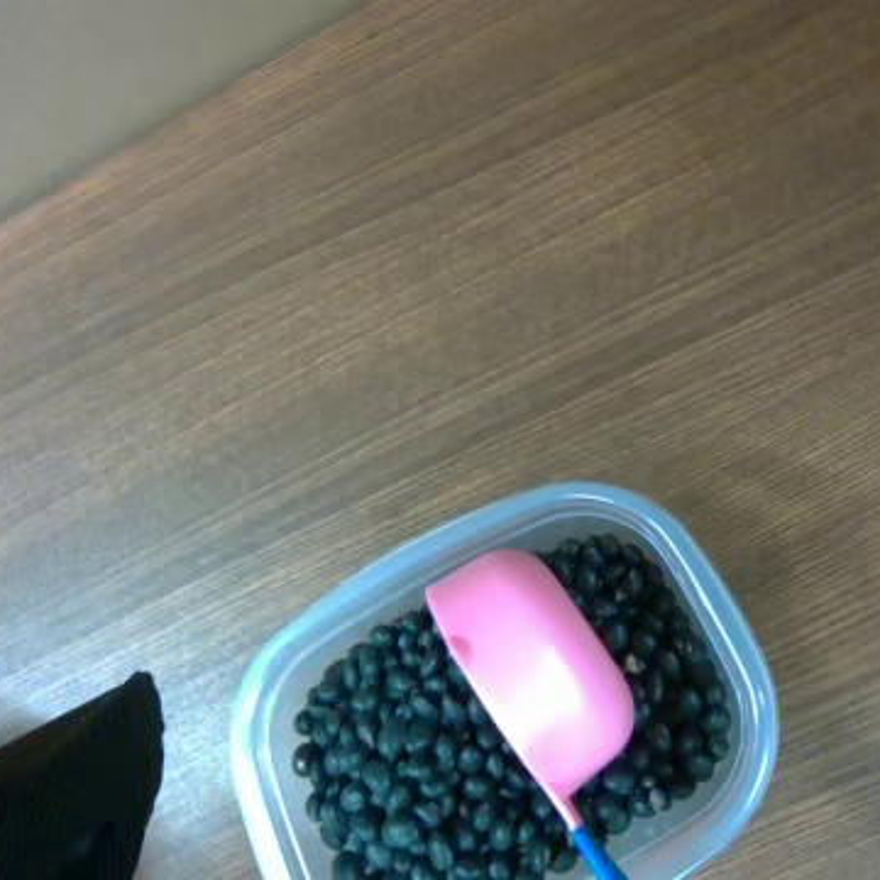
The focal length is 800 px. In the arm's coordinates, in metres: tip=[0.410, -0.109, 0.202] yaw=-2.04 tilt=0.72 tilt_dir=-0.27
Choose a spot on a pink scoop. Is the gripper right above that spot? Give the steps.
Pink scoop: pixel (546, 680)
Spot straight below the gripper: (631, 691)
Offset right in the picture ≈ -0.022 m
Offset up in the picture ≈ 0.003 m
Picture right, in the arm's axes = (cos(yaw), sin(yaw)) = (cos(-2.04), sin(-2.04)) = (-0.452, -0.892)
Picture up, in the arm's axes = (-sin(yaw), cos(yaw)) = (0.892, -0.452)
Move = offset right · picture right + offset up · picture up = -0.022 · (-0.452, -0.892) + 0.003 · (0.892, -0.452) = (0.013, 0.018) m
New position = tip + move = (0.410, -0.109) + (0.013, 0.018) = (0.423, -0.091) m
Distance to move = √(0.013² + 0.018²) = 0.022 m
Lined up (within 0.02 m)? 0.022 ≥ 0.02, so no
